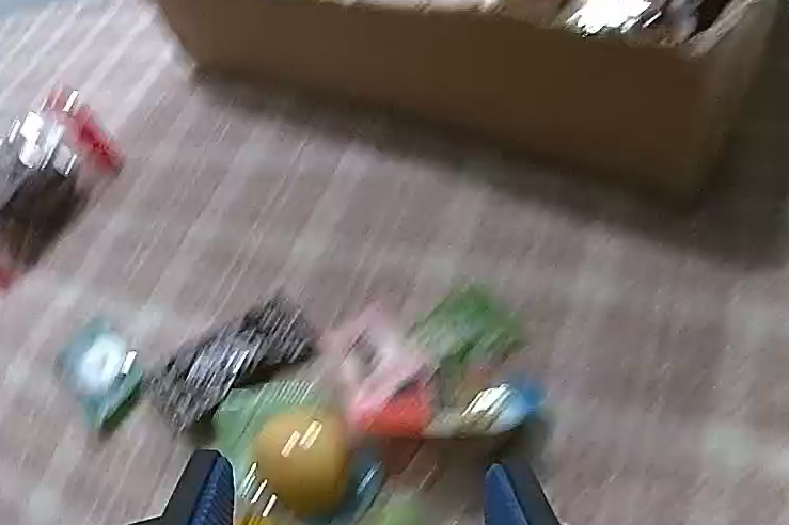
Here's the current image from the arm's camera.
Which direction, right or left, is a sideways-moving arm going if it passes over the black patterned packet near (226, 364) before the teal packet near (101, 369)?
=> left
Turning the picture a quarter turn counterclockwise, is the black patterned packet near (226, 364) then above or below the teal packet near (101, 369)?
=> above
